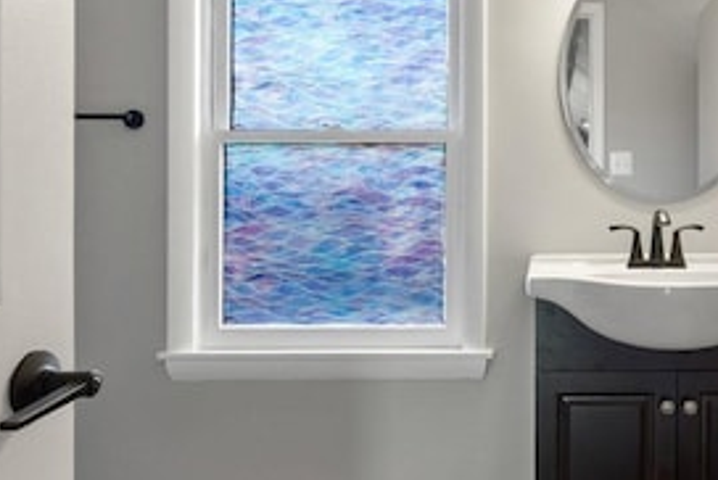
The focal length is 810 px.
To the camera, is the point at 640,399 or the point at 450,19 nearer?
the point at 640,399

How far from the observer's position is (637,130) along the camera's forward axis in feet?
6.79

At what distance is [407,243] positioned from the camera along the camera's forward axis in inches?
90.7

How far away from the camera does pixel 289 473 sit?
2334 millimetres

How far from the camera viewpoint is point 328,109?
2.33 m

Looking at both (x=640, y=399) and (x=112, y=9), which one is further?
(x=112, y=9)

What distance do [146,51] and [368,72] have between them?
0.58 m

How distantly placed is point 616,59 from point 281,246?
1060 mm

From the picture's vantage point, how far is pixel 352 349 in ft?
7.53

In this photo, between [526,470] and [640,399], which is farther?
[526,470]

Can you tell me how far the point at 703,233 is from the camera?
6.74 feet

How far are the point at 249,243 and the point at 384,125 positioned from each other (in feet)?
1.64

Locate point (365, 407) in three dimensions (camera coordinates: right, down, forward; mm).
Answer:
(35, 451, 2278)

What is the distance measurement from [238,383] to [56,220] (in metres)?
1.50

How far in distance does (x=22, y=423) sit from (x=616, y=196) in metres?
1.66

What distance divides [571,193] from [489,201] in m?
0.22

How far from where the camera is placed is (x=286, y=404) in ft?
7.64

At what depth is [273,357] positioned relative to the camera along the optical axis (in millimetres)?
2294

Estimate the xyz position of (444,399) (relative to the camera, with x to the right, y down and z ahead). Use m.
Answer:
(0.24, 0.43, 2.23)

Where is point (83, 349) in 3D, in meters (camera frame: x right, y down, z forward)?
(-0.71, 0.29, 2.45)

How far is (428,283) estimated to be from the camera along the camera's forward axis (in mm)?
2297
